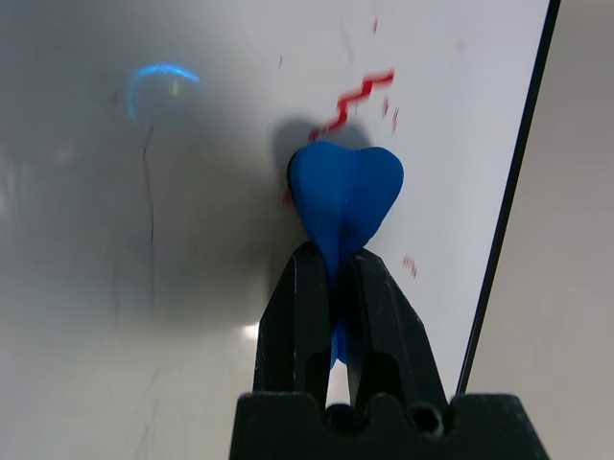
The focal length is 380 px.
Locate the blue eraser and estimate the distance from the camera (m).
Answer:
(345,187), 0.118 m

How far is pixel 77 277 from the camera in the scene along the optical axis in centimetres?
9.9

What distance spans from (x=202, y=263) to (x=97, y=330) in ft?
0.113

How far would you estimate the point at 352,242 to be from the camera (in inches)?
4.61

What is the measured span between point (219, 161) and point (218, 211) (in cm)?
1.5

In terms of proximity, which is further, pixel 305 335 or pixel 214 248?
pixel 214 248

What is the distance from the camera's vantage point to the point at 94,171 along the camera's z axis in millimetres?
94

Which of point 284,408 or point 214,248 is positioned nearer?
point 284,408

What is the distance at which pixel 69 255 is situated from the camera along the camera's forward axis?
3.80 inches

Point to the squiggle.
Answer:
(354, 97)

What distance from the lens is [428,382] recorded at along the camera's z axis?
0.074 meters

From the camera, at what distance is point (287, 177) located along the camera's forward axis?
0.125 metres

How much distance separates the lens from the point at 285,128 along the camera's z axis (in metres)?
0.122

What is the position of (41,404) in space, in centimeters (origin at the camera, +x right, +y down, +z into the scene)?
(-7.1, 4.8, 10.2)

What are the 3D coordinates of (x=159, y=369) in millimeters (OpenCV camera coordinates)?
(-45, 45, 119)

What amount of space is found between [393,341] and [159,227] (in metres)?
0.071

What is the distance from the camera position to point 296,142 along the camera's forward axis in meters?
0.126

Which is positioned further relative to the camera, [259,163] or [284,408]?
[259,163]

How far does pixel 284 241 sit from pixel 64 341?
72mm
